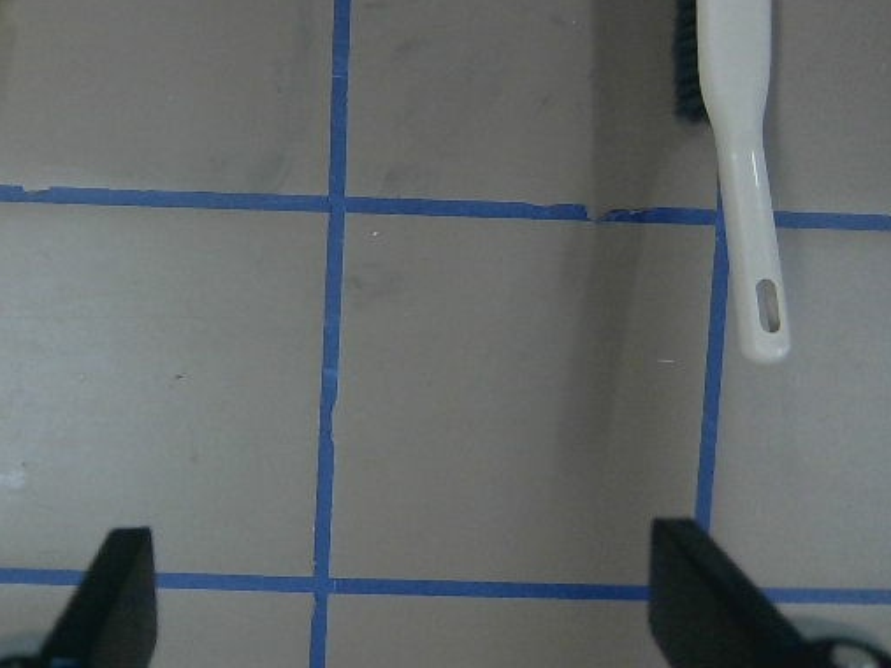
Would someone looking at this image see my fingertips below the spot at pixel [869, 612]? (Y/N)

N.

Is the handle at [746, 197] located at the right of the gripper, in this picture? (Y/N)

Y.

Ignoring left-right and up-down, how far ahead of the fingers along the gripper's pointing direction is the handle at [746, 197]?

Approx. 0.292 metres.

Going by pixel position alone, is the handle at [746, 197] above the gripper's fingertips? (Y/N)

Y.

